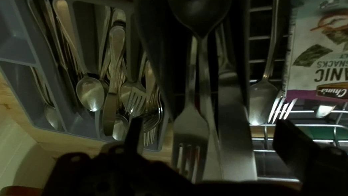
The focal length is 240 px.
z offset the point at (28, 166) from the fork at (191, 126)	61.0 centimeters
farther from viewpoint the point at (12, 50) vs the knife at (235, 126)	the point at (12, 50)
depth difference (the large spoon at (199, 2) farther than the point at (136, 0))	3.5 centimeters
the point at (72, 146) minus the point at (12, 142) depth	-24.4 centimeters
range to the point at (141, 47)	31.9 centimeters
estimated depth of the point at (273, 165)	33.5 centimeters
